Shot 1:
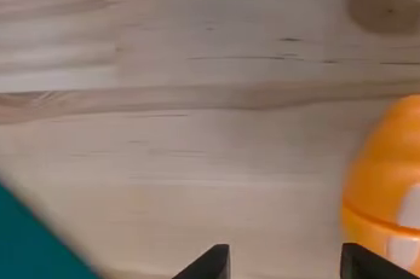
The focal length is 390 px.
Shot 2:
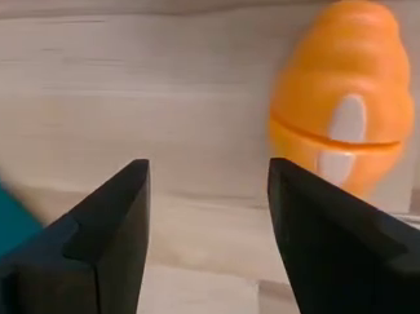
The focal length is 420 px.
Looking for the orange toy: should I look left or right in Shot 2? Right
